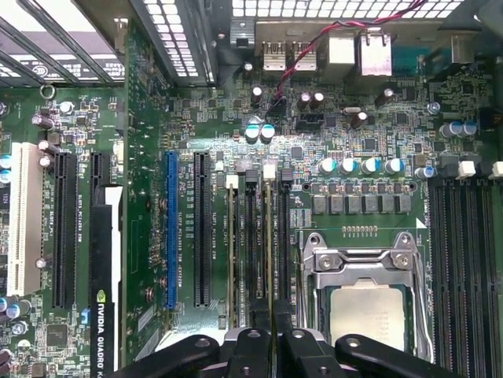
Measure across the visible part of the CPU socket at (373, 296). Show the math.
Physical size: about 7.7 cm
Opposite edges: (298, 296), (425, 296)
Size in pixels = 425 - 298 = 127 px
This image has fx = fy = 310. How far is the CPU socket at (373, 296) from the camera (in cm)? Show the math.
Distance = focal length * physical size / size in pixels = 310 * 7.7 / 127 = 18.8 cm
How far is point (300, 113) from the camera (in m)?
0.19
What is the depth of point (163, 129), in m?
0.17
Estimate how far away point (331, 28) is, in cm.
16.4
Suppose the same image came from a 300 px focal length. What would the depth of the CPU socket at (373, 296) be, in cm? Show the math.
Distance = focal length * physical size / size in pixels = 300 * 7.7 / 127 = 18.2 cm
